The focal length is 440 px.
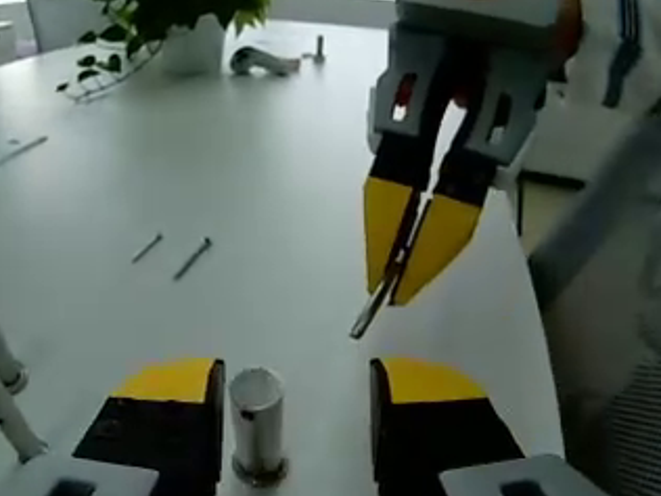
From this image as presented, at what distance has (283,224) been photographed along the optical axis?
0.370m

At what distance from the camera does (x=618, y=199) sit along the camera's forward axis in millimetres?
284

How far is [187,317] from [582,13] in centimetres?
30.6

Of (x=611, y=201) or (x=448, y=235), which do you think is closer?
(x=448, y=235)

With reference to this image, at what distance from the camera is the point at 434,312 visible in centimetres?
29.2

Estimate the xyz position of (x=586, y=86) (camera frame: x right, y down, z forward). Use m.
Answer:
(0.167, -0.094, 0.237)

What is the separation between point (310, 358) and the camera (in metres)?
0.251

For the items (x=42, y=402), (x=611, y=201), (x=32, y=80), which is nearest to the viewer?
(x=42, y=402)

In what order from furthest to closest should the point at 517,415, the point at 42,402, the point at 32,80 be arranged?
the point at 32,80 > the point at 517,415 > the point at 42,402

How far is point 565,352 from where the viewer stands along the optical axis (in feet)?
0.983

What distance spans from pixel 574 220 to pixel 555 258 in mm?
35

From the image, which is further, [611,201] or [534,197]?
[534,197]

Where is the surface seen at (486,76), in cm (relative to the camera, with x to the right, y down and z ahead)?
(7.2, -7.4, 18.1)

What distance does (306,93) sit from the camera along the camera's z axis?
29.06 inches

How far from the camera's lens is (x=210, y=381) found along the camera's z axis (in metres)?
0.097

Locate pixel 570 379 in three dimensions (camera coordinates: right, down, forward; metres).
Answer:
(0.175, 0.103, 0.284)

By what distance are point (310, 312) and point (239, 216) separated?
130 millimetres

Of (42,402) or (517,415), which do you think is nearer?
(42,402)

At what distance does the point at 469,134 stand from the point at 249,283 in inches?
7.21

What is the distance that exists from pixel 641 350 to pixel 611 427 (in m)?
0.053

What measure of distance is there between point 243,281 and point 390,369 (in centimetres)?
20.9

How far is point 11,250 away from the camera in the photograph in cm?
29.0

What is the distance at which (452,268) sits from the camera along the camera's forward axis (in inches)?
13.21
